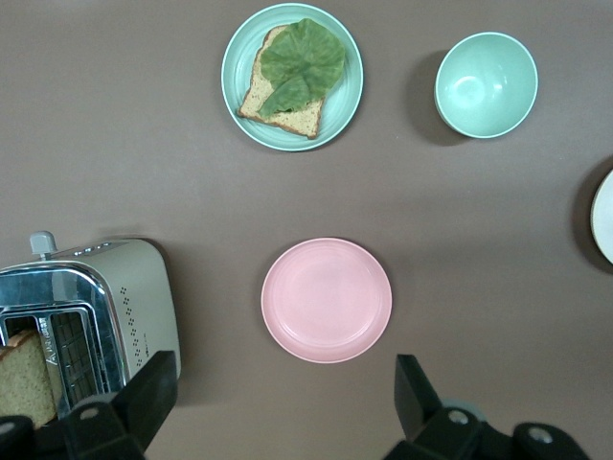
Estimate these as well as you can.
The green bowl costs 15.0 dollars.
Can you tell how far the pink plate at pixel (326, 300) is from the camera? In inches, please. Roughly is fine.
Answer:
Around 23 inches.
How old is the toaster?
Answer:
I can't tell the toaster's age from the photo.
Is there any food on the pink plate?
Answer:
No, it's empty.
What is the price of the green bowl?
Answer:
The green bowl costs 15.0 dollars.
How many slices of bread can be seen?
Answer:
Two slices of bread can be seen.
